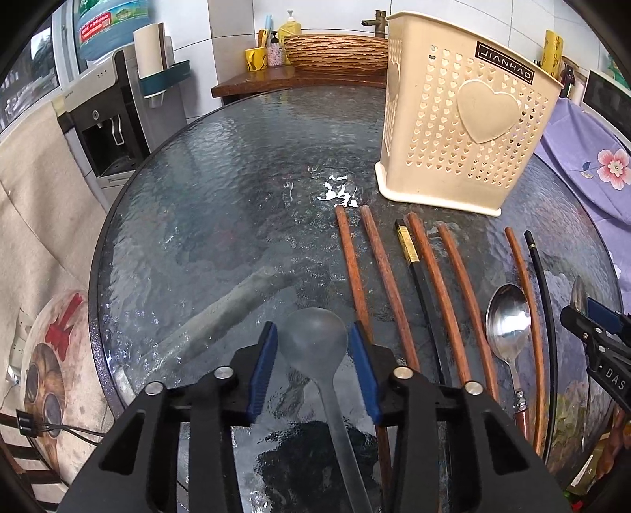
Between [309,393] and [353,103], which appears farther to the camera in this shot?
[353,103]

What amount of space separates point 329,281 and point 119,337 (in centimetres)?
15.5

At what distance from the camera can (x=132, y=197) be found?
8.53 inches

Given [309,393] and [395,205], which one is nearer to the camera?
[309,393]

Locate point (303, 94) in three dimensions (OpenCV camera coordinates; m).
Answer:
(-0.024, -0.355, 0.412)

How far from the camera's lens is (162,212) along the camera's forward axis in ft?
0.644

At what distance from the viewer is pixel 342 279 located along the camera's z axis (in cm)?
15.1

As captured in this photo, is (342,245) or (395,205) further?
(395,205)

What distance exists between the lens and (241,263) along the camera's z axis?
0.160 meters

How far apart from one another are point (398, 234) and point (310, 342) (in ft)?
0.327

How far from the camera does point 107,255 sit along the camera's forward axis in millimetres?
166

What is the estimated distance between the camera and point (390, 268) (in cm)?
15.1

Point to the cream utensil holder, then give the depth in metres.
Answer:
[469, 118], 0.120 metres

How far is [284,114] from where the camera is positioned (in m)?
0.329

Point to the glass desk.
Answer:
[221,205]

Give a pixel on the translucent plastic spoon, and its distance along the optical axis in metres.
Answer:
(316, 339), 0.128 metres

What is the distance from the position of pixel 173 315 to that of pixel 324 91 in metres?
0.516

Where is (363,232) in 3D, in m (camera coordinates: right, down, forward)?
(0.035, -0.024, 0.175)

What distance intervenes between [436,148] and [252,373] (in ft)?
0.600

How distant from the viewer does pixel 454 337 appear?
119 millimetres
